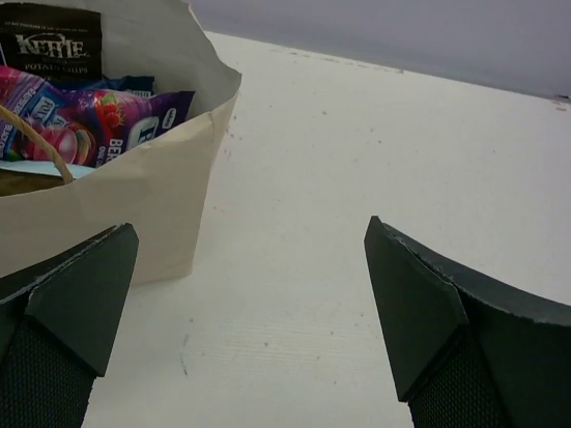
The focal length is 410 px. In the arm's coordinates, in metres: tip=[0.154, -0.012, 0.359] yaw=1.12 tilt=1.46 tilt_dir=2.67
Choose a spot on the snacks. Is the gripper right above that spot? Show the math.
Snacks: pixel (76, 110)
Spot straight below the gripper: (179, 394)
Offset right in the image: about -0.116 m
Offset up in the image: about 0.163 m
Image right, in the arm's axes = (cos(yaw), sin(yaw)) = (cos(1.12), sin(1.12)) = (0.436, 0.900)
Image up, in the arm's axes = (-sin(yaw), cos(yaw)) = (-0.900, 0.436)
Move = offset right * image right + offset up * image up = -0.116 * (0.436, 0.900) + 0.163 * (-0.900, 0.436) = (-0.197, -0.033) m
Target = tip + move = (0.154, -0.012) + (-0.197, -0.033) = (-0.043, -0.045) m
Distance to move = sqrt((-0.197)^2 + (-0.033)^2) = 0.200 m
Lined up (within 0.02 m)? 0.200 >= 0.02, so no
